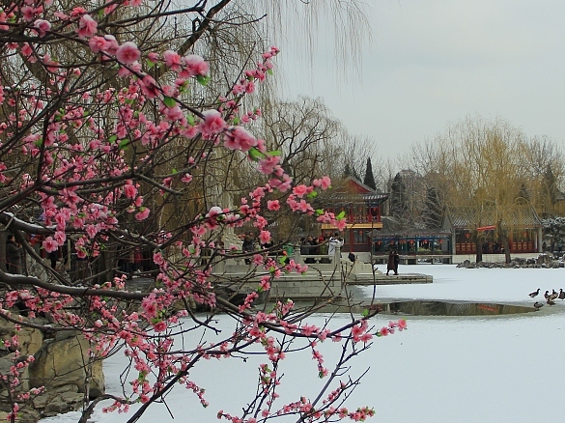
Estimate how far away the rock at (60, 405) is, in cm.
694.9
